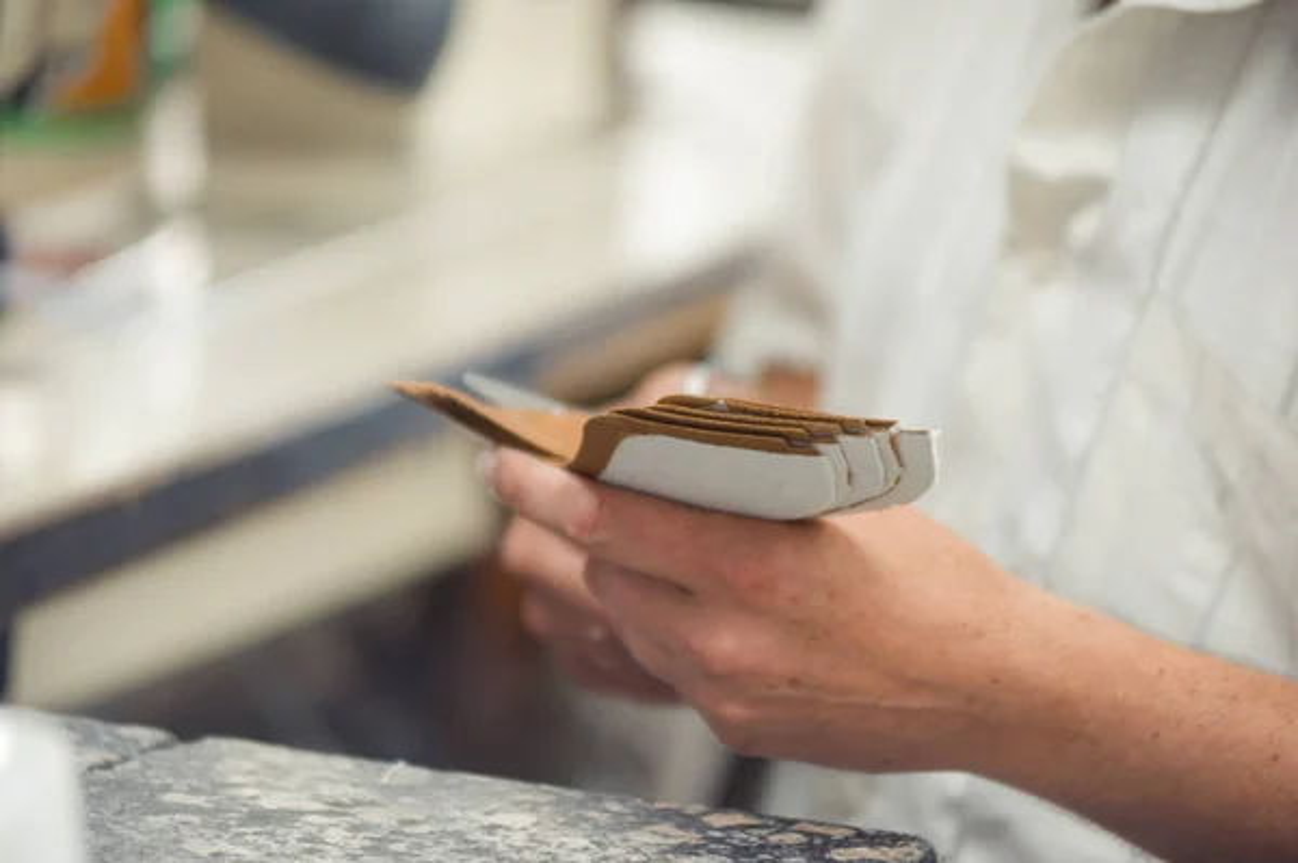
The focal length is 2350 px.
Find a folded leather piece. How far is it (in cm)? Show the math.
Position in the image: (714, 453)
Endpoints: (399, 388), (935, 479)
Span in pixels = √((935 − 399)² + (479 − 388)²) = 544 px
Physical span ≈ 16.0 cm
Distance from the camera = focal length × physical span ÷ span in pixels = 2350 × 16.0 ÷ 544 = 69.1 cm
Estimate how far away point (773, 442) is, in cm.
67.1
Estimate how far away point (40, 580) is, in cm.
102.5
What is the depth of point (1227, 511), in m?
0.851
